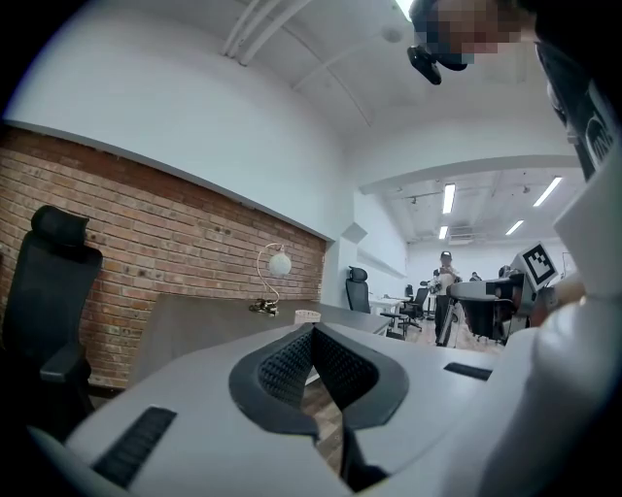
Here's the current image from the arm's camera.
I need the actual distance from the spot at pixel 352,230 to the pen holder near 307,315, not the on-screen one. Round it. Tell me briefly.
I'd say 1.3 metres.
In this picture, how far from the camera is the pen holder near 307,315? Round it. Tell me briefly.
Close to 0.5 metres.
How far away does the spot at pixel 195,156 sit from the point where this was shot? Round it. Tell me briefly.
0.6 metres.
